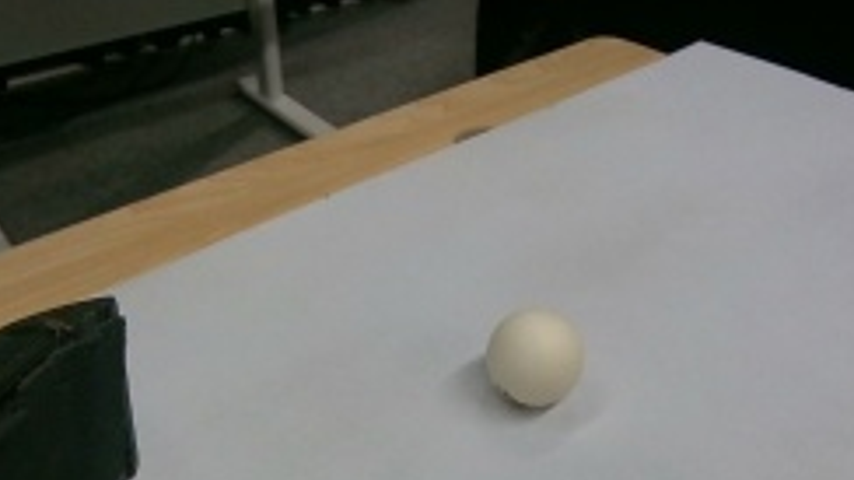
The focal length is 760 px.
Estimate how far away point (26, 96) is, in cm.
197.8
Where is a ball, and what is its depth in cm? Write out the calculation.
Pixel: (533, 348)
Opposite edges: (535, 310), (535, 408)
Size in pixels = 408 - 310 = 98 px
Actual size ~ 3.9 cm
Distance = focal length * actual size / size in pixels = 760 * 3.9 / 98 = 30.2 cm
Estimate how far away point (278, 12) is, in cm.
241.0
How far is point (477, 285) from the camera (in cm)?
38.6
